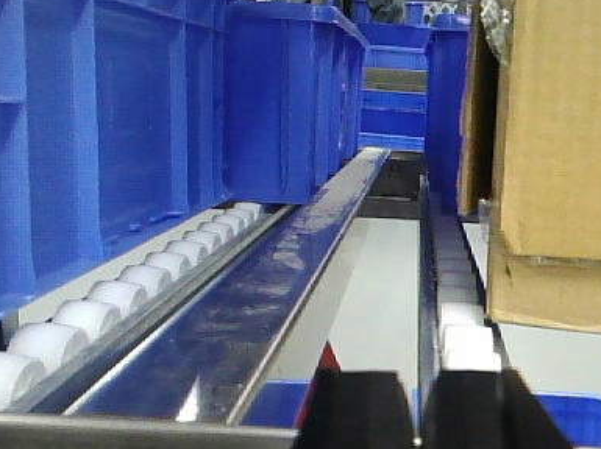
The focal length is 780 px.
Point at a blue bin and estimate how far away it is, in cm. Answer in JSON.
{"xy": [289, 81], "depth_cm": 62.5}
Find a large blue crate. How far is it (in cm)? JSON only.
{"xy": [71, 70], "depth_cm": 35.4}
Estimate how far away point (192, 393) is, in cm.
27.0
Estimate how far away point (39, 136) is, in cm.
32.7
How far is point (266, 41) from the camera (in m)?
0.63
